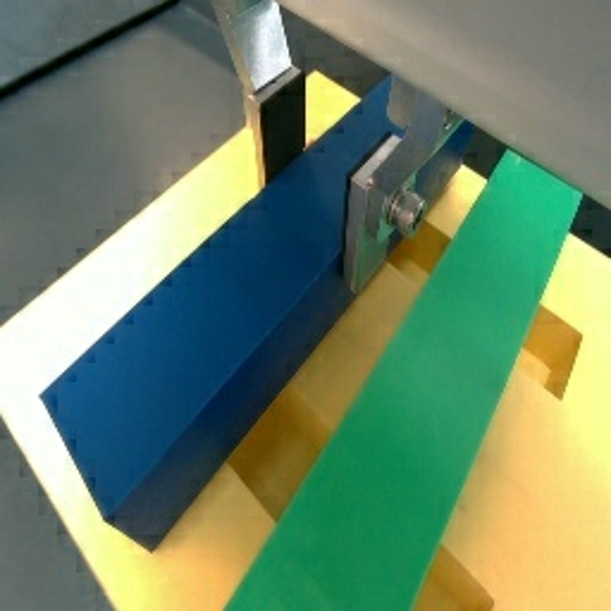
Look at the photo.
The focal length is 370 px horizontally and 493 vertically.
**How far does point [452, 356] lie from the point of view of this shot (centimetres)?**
12.8 cm

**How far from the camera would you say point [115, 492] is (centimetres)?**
9.1 cm

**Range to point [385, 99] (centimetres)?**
16.6 cm

